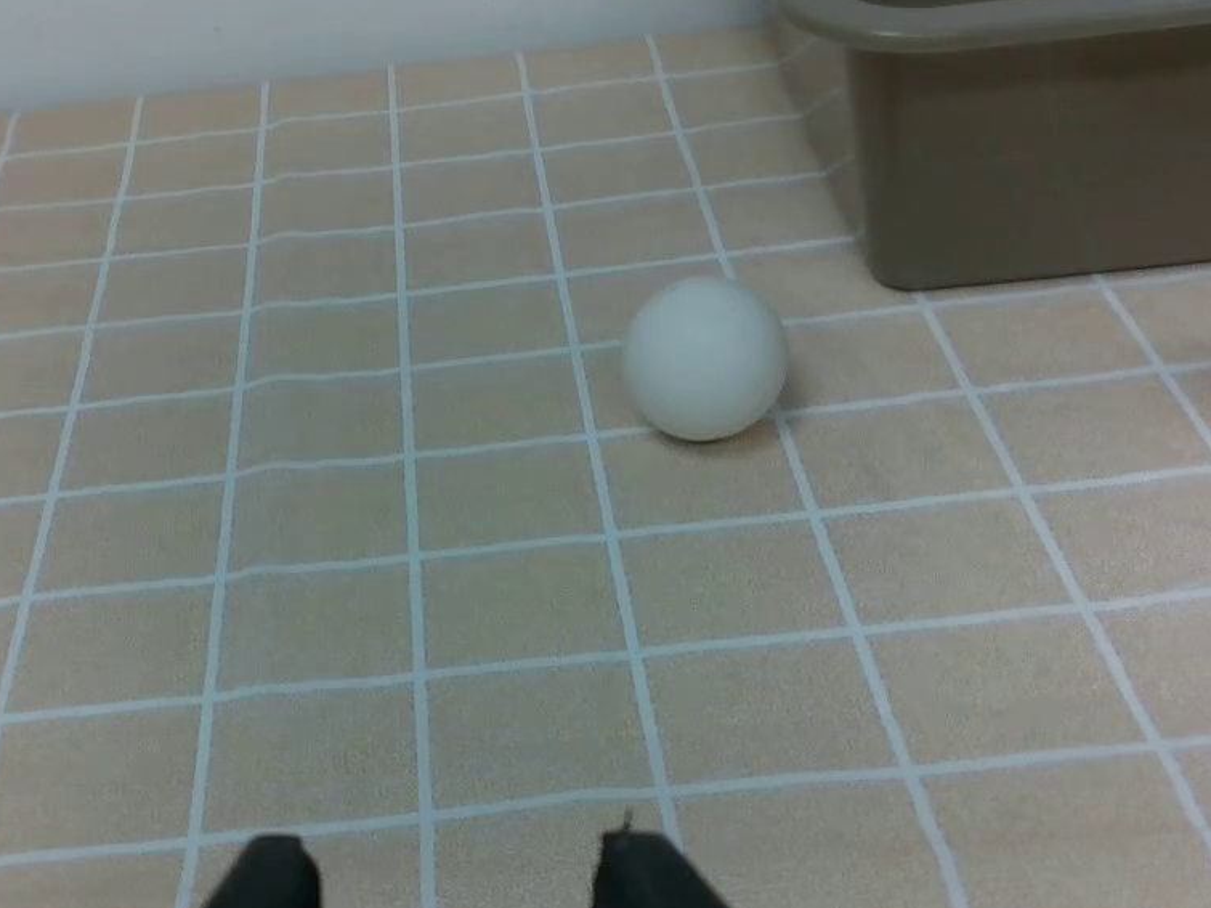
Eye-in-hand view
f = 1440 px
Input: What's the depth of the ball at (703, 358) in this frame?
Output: 35 centimeters
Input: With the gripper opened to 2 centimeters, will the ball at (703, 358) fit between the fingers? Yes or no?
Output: No
